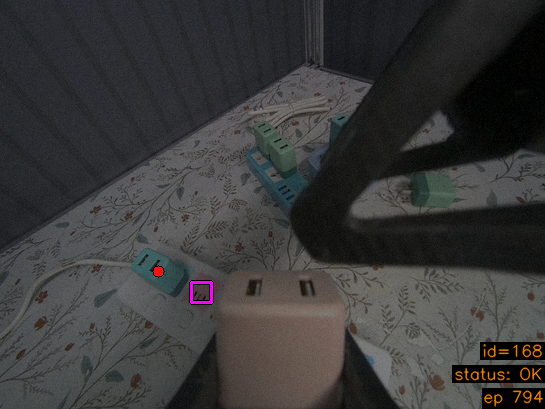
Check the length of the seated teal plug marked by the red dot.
5.5 cm
